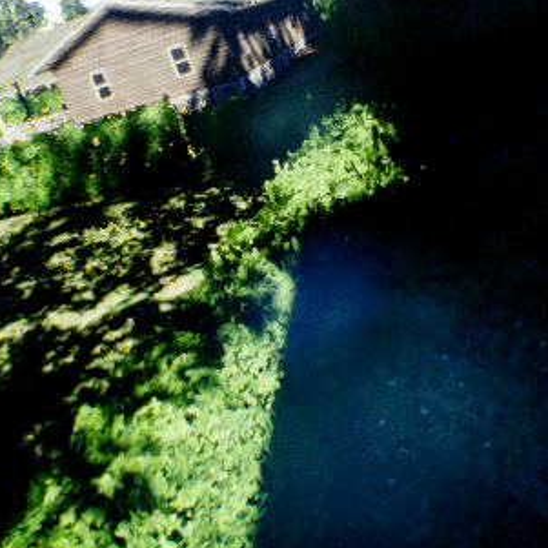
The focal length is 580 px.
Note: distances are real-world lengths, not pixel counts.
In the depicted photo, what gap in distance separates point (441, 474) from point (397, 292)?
3097 mm

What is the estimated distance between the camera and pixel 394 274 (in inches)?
321

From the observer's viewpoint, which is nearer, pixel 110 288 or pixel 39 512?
pixel 39 512

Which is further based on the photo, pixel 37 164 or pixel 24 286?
pixel 37 164

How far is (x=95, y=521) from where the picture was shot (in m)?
3.61

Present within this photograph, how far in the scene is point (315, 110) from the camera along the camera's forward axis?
15637 mm

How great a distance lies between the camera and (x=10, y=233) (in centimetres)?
1848

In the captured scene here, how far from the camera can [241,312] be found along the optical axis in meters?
5.41

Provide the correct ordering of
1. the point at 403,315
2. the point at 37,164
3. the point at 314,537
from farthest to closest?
the point at 37,164 > the point at 403,315 > the point at 314,537

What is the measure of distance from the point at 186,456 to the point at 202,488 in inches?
12.7

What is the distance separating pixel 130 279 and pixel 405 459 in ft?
24.5

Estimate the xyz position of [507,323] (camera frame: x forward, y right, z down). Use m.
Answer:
(6.41, 2.57, 0.52)

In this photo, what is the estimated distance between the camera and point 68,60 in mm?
30899

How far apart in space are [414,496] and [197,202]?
10.9 meters

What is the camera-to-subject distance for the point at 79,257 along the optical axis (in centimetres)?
1383

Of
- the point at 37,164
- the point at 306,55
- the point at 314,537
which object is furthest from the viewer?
the point at 306,55

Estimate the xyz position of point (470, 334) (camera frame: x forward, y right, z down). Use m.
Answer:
(6.48, 2.18, 0.64)

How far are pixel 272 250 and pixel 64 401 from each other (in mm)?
4096

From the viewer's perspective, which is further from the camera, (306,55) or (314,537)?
(306,55)

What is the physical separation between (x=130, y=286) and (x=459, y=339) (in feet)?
21.9

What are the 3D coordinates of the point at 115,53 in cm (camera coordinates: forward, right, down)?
(2989, -831, -1163)

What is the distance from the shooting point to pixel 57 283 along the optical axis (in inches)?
501

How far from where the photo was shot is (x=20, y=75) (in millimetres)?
31920
